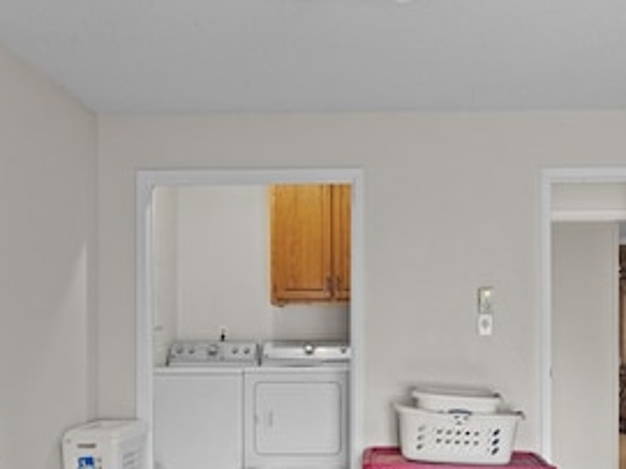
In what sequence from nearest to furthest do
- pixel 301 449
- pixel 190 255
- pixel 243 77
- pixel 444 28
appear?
pixel 444 28 < pixel 243 77 < pixel 301 449 < pixel 190 255

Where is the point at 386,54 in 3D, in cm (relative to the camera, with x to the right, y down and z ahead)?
(34, -78, 311)

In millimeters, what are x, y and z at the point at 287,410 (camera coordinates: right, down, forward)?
(-152, 1116, 4143)

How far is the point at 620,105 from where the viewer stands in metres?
3.67

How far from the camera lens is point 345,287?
474 cm

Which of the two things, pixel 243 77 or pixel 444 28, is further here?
pixel 243 77

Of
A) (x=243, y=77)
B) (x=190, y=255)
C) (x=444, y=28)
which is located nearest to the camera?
(x=444, y=28)

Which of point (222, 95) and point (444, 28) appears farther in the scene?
point (222, 95)

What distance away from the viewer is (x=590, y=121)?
148 inches

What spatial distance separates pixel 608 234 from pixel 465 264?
1.85 metres

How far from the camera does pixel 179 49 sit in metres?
3.17

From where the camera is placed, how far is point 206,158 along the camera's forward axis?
4.01 meters

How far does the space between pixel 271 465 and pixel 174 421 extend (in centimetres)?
68

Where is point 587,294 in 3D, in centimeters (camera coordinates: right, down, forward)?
(211, 46, 493)

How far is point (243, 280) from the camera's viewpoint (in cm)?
503

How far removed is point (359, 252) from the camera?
3.79m

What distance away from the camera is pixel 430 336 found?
369cm

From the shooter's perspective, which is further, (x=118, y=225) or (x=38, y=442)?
(x=118, y=225)

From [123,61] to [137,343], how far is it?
1.51 meters

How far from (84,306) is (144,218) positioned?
60 centimetres

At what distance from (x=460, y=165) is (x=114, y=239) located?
6.61ft

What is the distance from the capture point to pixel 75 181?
3.78m

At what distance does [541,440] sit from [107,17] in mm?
2924
